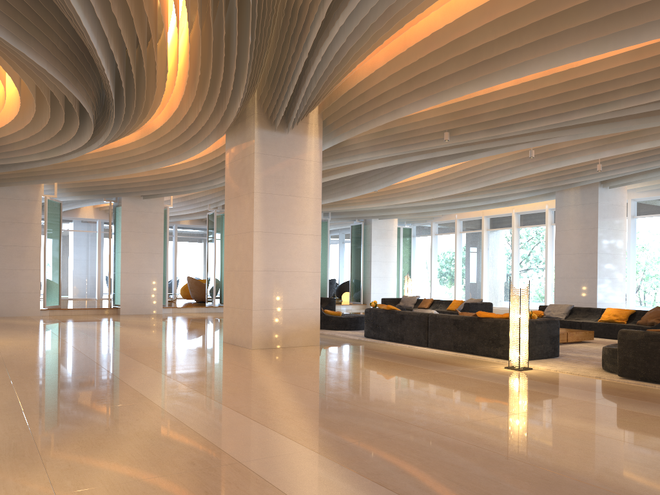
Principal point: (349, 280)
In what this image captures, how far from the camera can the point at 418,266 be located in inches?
941

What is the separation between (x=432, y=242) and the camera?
901 inches

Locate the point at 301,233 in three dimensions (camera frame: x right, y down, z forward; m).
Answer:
(-0.80, -0.78, 9.55)

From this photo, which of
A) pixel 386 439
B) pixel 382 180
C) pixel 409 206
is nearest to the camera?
pixel 386 439

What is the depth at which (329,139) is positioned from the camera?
1008cm

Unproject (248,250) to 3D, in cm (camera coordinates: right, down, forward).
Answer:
(-164, -49, 923)

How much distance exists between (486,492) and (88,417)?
3187mm

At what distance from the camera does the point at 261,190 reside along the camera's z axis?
9.14 metres

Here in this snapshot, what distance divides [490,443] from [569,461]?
55cm

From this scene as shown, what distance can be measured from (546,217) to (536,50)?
1284 cm

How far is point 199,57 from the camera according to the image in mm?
7657

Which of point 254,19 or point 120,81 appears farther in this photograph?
point 120,81

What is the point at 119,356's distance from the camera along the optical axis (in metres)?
8.12

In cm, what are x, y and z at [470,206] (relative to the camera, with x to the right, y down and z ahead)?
(382, -233, 1803)

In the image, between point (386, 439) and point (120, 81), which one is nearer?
point (386, 439)

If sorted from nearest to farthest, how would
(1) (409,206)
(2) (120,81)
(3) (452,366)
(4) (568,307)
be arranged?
(3) (452,366) < (2) (120,81) < (4) (568,307) < (1) (409,206)

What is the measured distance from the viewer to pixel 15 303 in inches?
623

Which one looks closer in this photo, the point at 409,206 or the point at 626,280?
the point at 626,280

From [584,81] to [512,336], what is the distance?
3555mm

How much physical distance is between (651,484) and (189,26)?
20.8 ft

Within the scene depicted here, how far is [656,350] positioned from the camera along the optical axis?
6.28 metres

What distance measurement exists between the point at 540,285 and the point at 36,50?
52.7ft

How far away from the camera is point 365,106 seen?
869 cm
